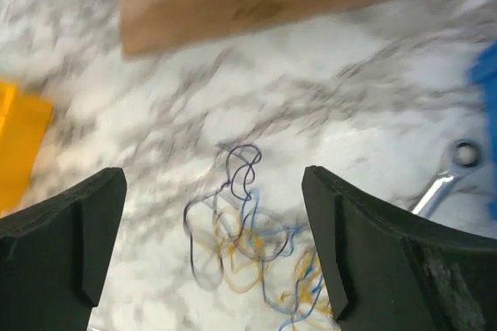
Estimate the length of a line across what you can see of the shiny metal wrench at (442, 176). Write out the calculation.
Real size: about 8.0 cm
Opposite edges: (418, 201), (477, 144)
Apparent size = sqrt((477 - 418)^2 + (201 - 144)^2) = 82 px
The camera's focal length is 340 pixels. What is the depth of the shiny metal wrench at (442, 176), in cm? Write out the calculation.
Distance = focal length * real size / apparent size = 340 * 8.0 / 82 = 33.2 cm
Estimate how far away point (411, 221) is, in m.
0.083
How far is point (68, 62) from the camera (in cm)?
46.9
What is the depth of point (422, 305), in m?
0.061
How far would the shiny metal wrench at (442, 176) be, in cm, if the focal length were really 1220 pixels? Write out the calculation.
Distance = focal length * real size / apparent size = 1220 * 8.0 / 82 = 119.0 cm
